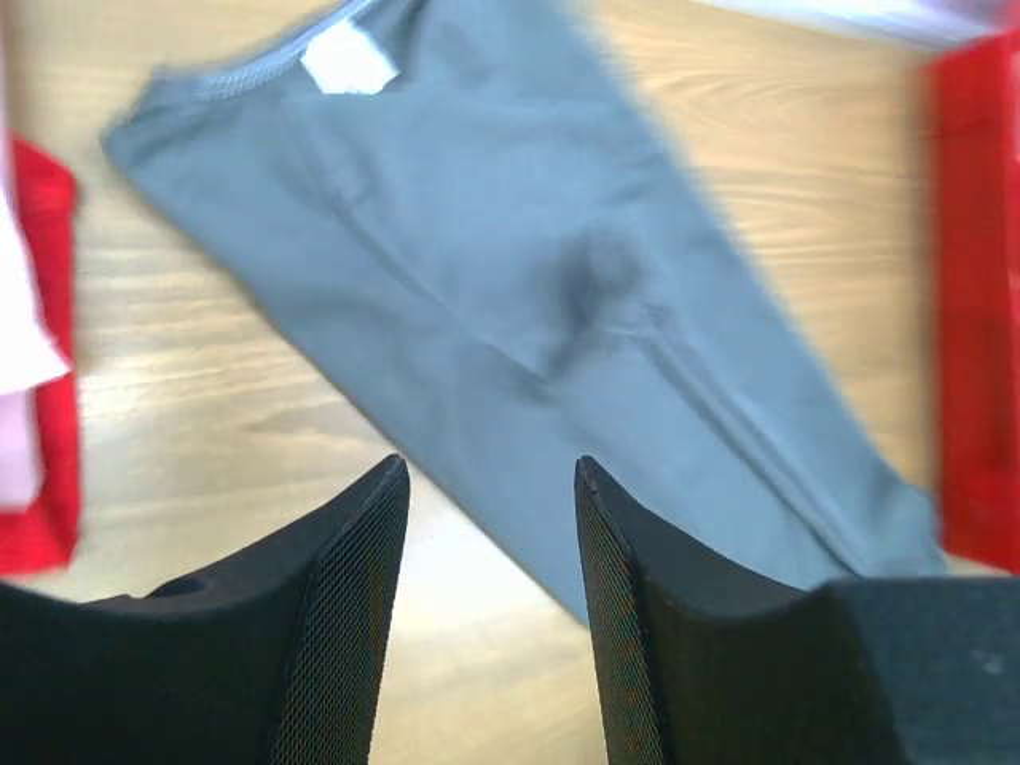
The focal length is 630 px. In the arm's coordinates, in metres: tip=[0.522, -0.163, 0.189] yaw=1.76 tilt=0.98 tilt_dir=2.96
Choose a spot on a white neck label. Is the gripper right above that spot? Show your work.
White neck label: at (351, 61)
Going straight down, the gripper lands at: (338, 435)
Offset right in the image: about 0.003 m
Offset up in the image: about 0.169 m
Image right, in the arm's axes = (cos(yaw), sin(yaw)) = (cos(1.76), sin(1.76)) = (-0.188, 0.982)
Image up, in the arm's axes = (-sin(yaw), cos(yaw)) = (-0.982, -0.188)
Move = offset right * image right + offset up * image up = 0.003 * (-0.188, 0.982) + 0.169 * (-0.982, -0.188) = (-0.167, -0.029) m
Goal = tip + move = (0.522, -0.163) + (-0.167, -0.029) = (0.355, -0.192) m
Distance to move = sqrt((-0.167)^2 + (-0.029)^2) = 0.169 m
Lined up (within 0.02 m)? 0.169 >= 0.02, so no
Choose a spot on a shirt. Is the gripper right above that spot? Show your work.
Shirt: at (526, 271)
Going straight down, the gripper lands at: (338, 435)
Offset right in the image: about 0.096 m
Offset up in the image: about 0.082 m
Image right, in the arm's axes = (cos(yaw), sin(yaw)) = (cos(1.76), sin(1.76)) = (-0.188, 0.982)
Image up, in the arm's axes = (-sin(yaw), cos(yaw)) = (-0.982, -0.188)
Move = offset right * image right + offset up * image up = 0.096 * (-0.188, 0.982) + 0.082 * (-0.982, -0.188) = (-0.099, 0.079) m
Goal = tip + move = (0.522, -0.163) + (-0.099, 0.079) = (0.423, -0.084) m
Distance to move = sqrt((-0.099)^2 + 0.079^2) = 0.127 m
Lined up (within 0.02 m)? 0.127 >= 0.02, so no
